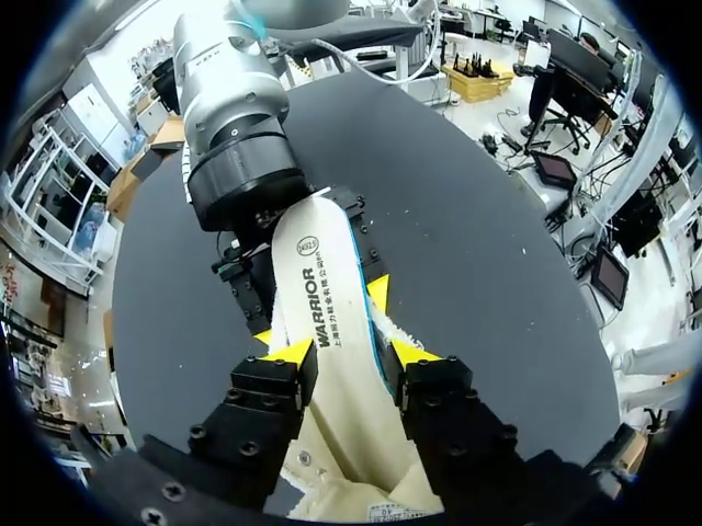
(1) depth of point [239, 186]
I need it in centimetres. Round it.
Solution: 11 centimetres.
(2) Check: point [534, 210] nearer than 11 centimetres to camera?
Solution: Nope.
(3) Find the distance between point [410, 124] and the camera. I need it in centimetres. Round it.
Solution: 30 centimetres.
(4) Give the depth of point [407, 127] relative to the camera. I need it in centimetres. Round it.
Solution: 29 centimetres.
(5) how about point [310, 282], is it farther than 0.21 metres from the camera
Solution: Nope.
